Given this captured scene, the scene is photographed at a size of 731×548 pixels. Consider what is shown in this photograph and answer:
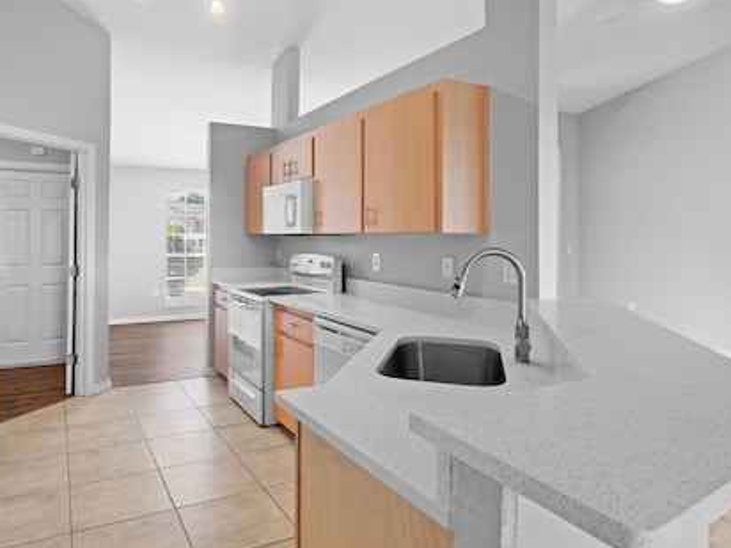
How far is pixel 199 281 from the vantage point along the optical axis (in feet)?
27.2

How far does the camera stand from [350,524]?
1.11m

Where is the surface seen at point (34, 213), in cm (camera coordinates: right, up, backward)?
(-343, 62, -465)

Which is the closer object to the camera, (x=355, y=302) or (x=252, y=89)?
(x=355, y=302)

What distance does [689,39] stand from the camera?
559 centimetres

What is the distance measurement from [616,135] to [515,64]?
5.48 meters

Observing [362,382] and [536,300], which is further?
[536,300]

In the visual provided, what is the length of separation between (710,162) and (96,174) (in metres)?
6.62

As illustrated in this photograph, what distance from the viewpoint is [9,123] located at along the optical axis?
3073 millimetres

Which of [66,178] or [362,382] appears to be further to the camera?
[66,178]

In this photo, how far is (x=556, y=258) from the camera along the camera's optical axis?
8.40 ft

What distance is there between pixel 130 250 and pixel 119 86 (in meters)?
3.26

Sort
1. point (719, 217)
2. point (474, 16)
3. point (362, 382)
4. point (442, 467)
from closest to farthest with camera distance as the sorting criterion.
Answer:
point (442, 467) → point (362, 382) → point (474, 16) → point (719, 217)

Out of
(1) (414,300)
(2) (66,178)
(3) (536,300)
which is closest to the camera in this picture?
(3) (536,300)

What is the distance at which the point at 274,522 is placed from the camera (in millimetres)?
2388

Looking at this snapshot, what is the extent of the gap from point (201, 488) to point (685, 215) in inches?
250

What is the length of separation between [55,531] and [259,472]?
3.45 ft

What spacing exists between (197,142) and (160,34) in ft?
9.78

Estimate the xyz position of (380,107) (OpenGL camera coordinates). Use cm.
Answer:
(7, 98, -286)

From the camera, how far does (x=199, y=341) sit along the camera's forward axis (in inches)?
247

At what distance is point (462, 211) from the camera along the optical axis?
2609 mm

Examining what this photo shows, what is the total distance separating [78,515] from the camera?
2.30 meters

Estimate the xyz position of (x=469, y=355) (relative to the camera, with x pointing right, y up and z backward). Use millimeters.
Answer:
(417, -333, -2188)
